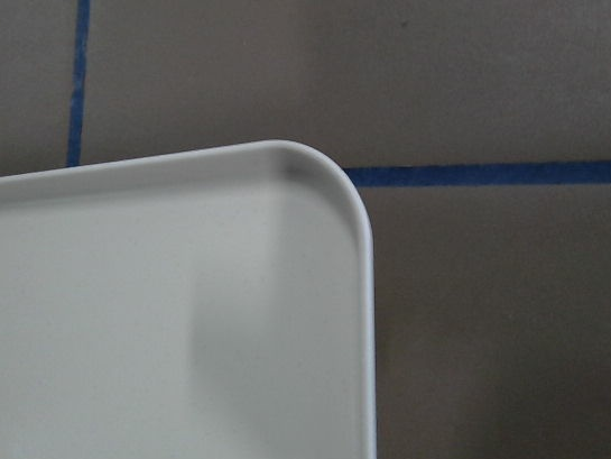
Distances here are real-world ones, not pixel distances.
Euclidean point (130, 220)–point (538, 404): 19 centimeters
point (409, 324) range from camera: 23 centimeters
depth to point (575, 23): 22 centimeters
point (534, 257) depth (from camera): 22 centimeters
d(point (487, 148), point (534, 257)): 5 centimeters
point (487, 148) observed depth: 23 centimeters
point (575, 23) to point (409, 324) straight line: 15 centimeters
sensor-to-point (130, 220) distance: 23 centimeters
